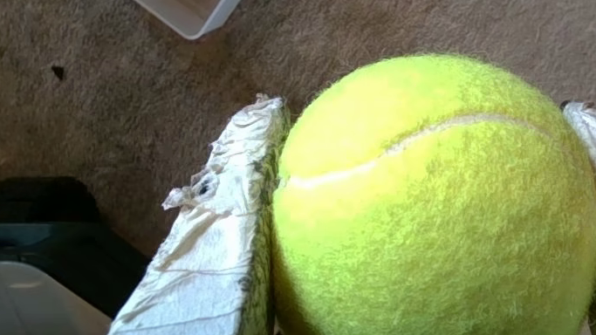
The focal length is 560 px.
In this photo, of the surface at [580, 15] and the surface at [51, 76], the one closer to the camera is the surface at [580, 15].
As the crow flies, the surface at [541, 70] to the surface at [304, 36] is 0.237 m.
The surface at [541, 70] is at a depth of 0.527 m.
